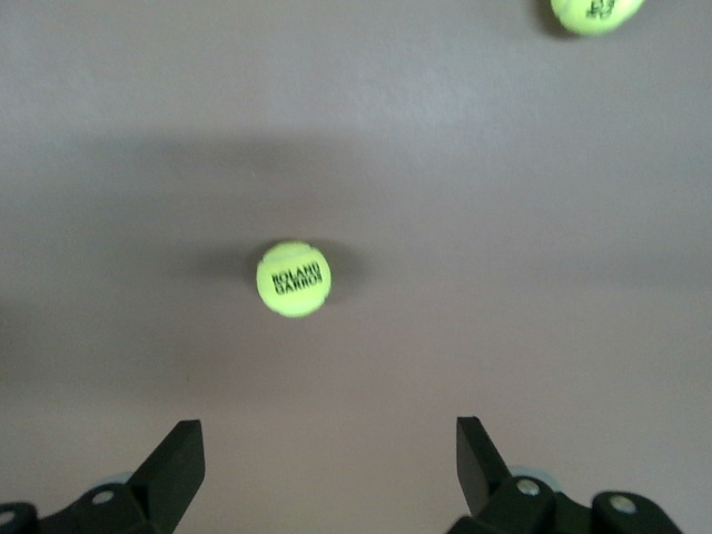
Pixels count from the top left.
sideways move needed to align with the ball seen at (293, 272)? Left by 4.3cm.
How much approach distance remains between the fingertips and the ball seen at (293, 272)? 21.2cm.
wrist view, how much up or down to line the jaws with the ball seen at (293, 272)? Up by 3.3cm.
